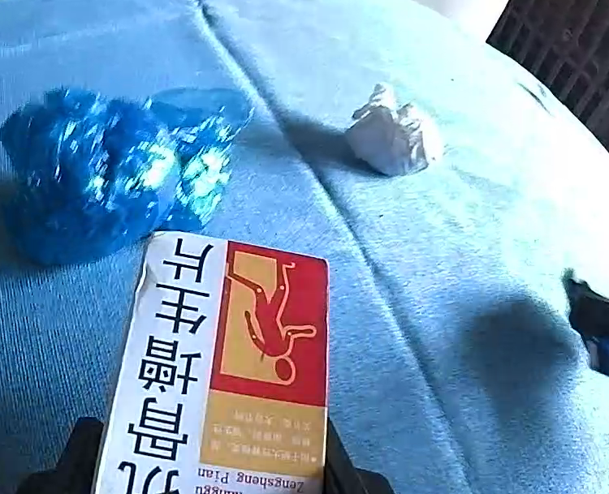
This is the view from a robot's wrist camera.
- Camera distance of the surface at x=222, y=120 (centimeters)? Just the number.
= 23.3
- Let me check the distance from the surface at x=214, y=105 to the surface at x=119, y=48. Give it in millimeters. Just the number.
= 137
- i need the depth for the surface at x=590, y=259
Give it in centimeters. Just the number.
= 33.9
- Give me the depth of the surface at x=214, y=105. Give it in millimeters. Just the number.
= 241
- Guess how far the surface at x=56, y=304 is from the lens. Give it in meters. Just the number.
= 0.178
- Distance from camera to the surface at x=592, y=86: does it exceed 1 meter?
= yes
